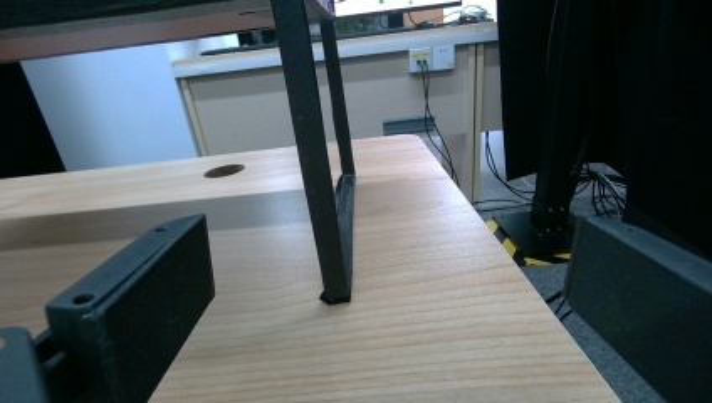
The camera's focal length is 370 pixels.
Give me the depth of the surface at (74, 240). [millimeters] A rough figure will do. 359 mm
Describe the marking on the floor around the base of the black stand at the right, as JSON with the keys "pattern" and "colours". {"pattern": "diagonal stripes", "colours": ["yellow", "black"]}
Work out how far the surface at (227, 104) is from the rack leg at pixel (314, 168). [millimeters] A rough figure will do. 1444 mm
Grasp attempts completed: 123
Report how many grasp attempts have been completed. 123 grasp attempts
What's the distance from my viewpoint to the rack leg at pixel (314, 168) in millimeters? A rough figure will do. 189 mm
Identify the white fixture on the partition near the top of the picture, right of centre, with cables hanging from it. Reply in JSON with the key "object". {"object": "electrical wall socket"}
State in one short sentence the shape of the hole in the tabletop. The hole is round, looking like an oval from this angle.
